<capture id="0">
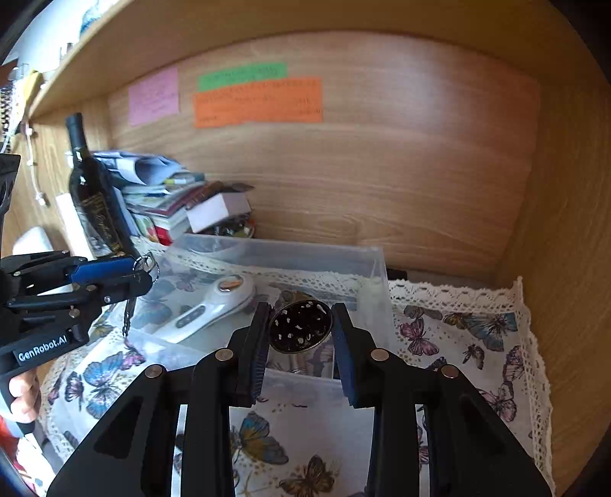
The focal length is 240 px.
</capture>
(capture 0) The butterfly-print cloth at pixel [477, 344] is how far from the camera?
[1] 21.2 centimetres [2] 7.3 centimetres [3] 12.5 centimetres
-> 1
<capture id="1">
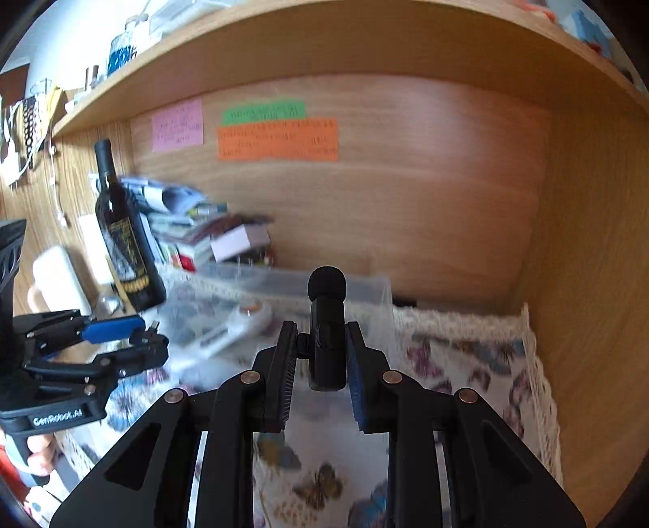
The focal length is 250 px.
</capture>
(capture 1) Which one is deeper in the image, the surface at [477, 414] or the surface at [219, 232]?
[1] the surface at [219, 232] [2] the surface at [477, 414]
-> 1
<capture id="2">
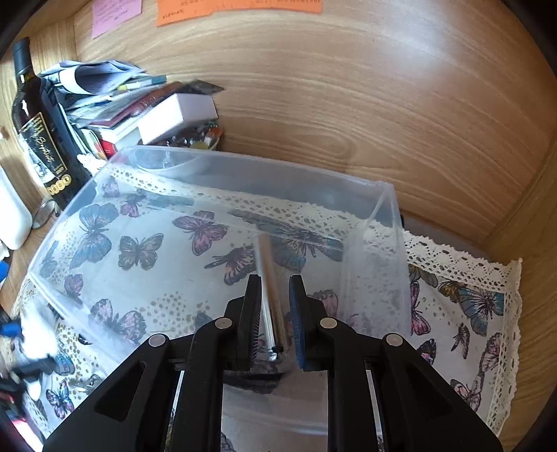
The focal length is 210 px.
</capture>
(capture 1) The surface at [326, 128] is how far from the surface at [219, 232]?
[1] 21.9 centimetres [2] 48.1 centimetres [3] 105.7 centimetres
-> 1
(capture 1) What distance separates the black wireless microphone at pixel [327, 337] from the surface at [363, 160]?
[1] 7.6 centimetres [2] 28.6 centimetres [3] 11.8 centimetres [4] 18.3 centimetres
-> 2
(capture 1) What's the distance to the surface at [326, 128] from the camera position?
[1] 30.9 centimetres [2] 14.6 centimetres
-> 1
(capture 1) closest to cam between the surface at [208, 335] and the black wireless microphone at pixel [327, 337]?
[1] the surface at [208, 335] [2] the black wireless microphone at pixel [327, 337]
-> 2
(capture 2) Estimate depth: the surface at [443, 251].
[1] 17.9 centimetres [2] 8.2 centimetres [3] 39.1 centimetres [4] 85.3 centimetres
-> 1
